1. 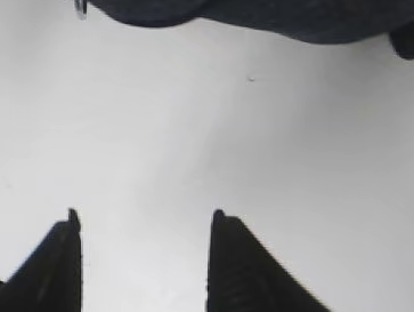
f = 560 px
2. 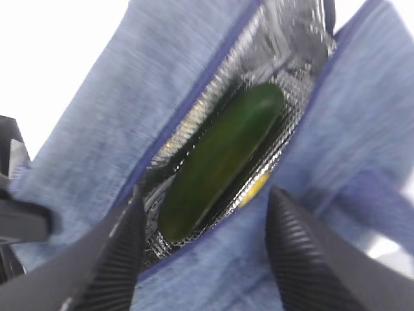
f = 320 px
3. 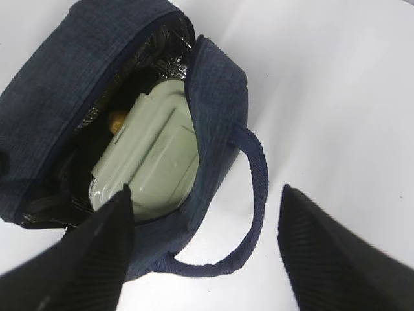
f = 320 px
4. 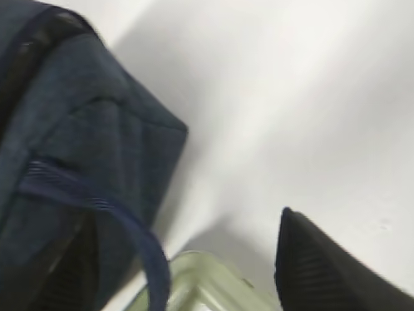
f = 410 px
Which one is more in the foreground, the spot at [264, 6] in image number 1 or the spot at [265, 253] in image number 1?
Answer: The spot at [265, 253] in image number 1
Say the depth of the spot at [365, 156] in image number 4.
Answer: 13.3 inches
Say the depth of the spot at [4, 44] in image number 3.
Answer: 17.2 inches
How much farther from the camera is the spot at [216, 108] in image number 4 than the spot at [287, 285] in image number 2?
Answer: 10.6 inches
